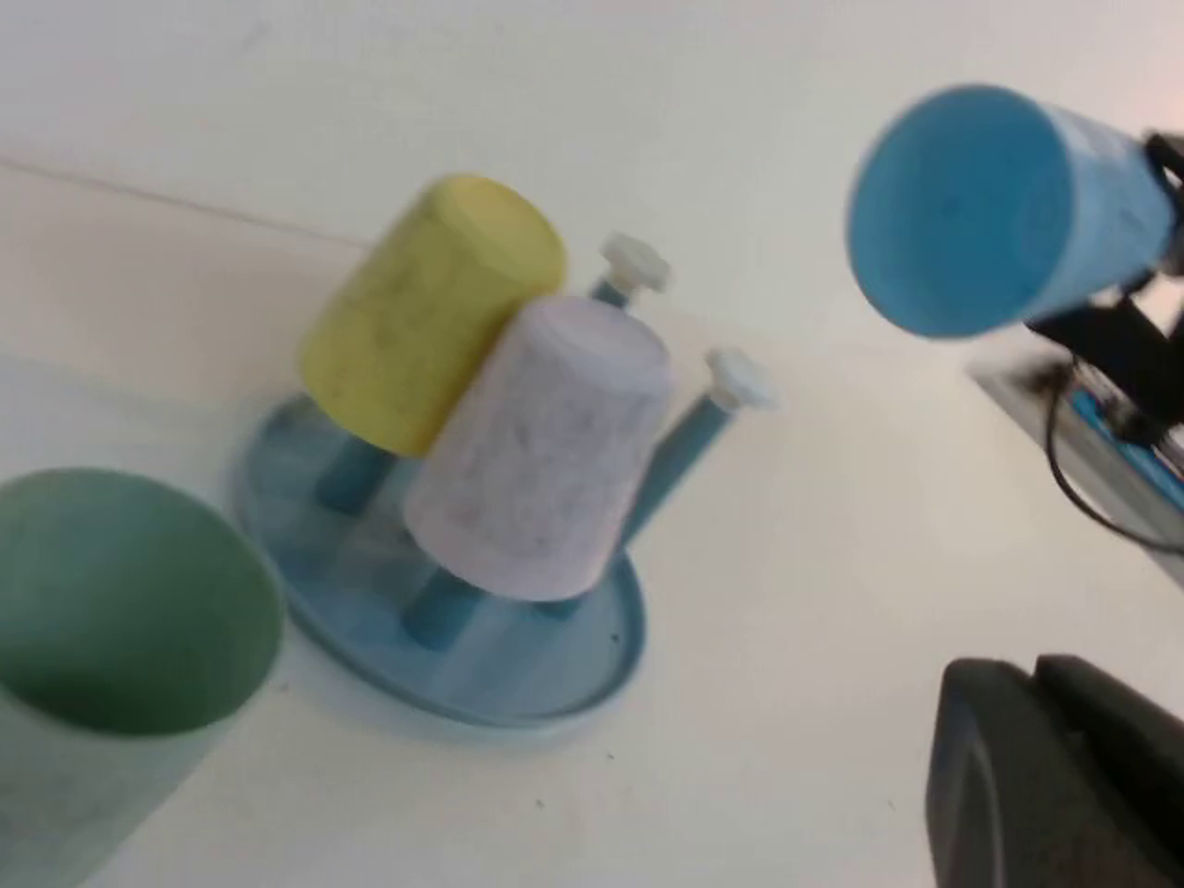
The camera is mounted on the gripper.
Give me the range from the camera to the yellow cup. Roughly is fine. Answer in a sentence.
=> The camera sees the yellow cup at a depth of 392mm.
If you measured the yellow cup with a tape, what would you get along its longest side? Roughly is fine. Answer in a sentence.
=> At full length, the yellow cup measures close to 108mm.
